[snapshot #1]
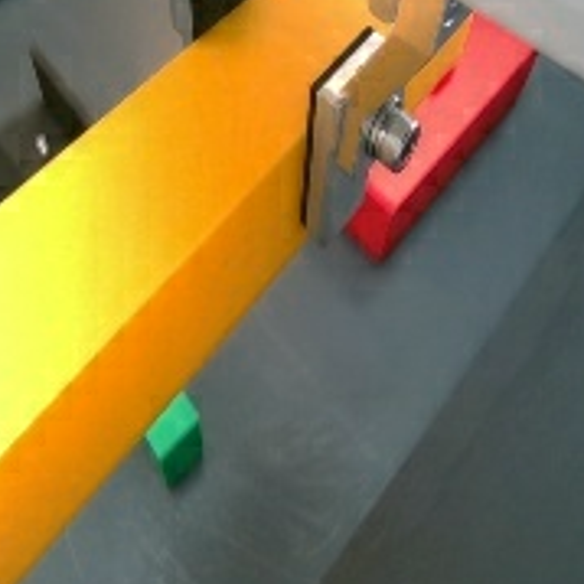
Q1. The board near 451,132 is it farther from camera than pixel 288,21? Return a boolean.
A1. True

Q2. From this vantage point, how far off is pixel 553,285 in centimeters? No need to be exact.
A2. It's 40 cm away.

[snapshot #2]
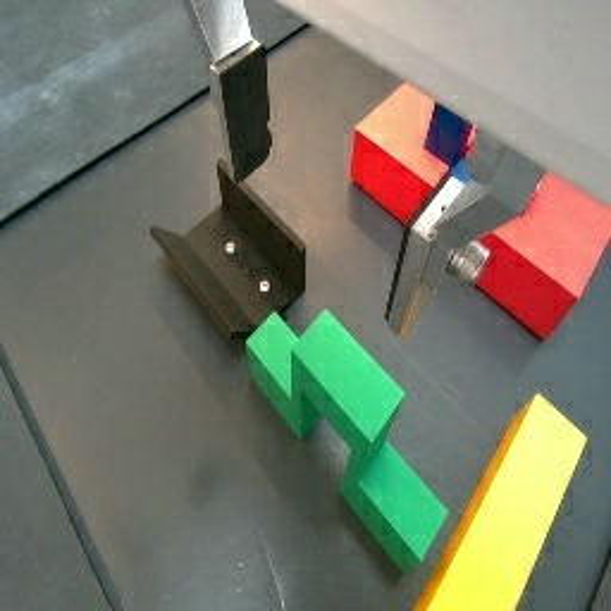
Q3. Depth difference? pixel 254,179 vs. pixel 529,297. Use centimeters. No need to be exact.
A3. Close to 10 cm.

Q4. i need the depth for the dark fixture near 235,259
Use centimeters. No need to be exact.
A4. I'd say 38 cm.

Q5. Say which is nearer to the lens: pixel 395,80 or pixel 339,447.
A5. It looks like pixel 339,447 is nearer.

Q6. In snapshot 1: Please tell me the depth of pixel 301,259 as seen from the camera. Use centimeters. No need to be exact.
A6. Roughly 41 cm from the viewpoint.

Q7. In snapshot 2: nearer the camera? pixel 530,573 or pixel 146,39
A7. Looks like pixel 530,573.

